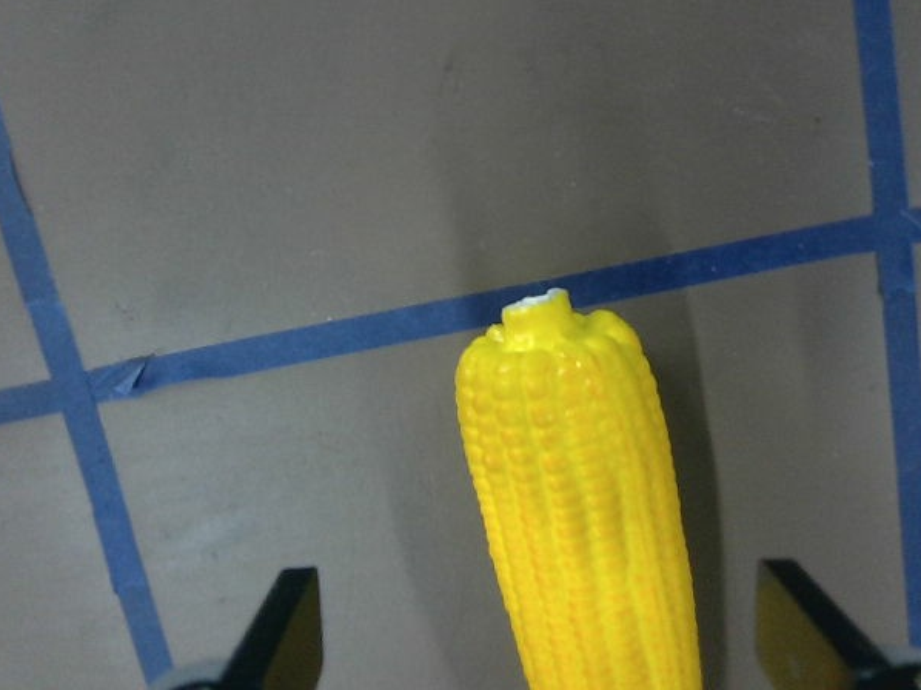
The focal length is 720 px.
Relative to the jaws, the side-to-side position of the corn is 0.7 centimetres right.
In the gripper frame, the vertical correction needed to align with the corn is 3.2 centimetres up.
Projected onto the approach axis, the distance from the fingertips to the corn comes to 0.6 centimetres.
